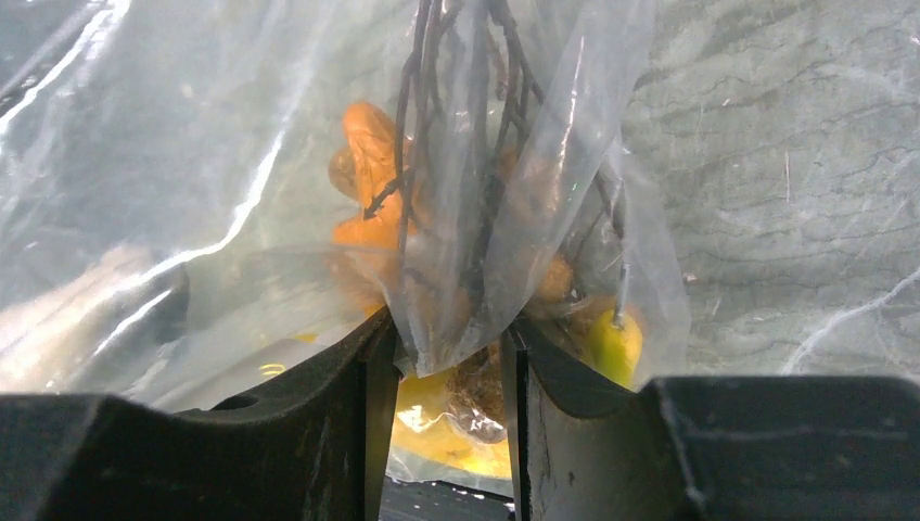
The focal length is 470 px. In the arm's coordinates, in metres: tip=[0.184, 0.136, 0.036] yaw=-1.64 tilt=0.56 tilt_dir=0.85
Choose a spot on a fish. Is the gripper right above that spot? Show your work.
Fish: at (62, 335)
Where the gripper would land: (450, 317)
Offset right in the image: about -0.237 m
Offset up in the image: about -0.079 m
Image right, in the arm's axes = (cos(yaw), sin(yaw)) = (cos(-1.64), sin(-1.64)) = (-0.069, -0.998)
Image up, in the arm's axes = (-sin(yaw), cos(yaw)) = (0.998, -0.069)
Move = offset right * image right + offset up * image up = -0.237 * (-0.069, -0.998) + (-0.079) * (0.998, -0.069) = (-0.062, 0.242) m
New position = tip + move = (0.184, 0.136) + (-0.062, 0.242) = (0.122, 0.378) m
Distance to move = sqrt((-0.062)^2 + 0.242^2) = 0.250 m
Lined up (within 0.02 m)? 0.250 >= 0.02, so no
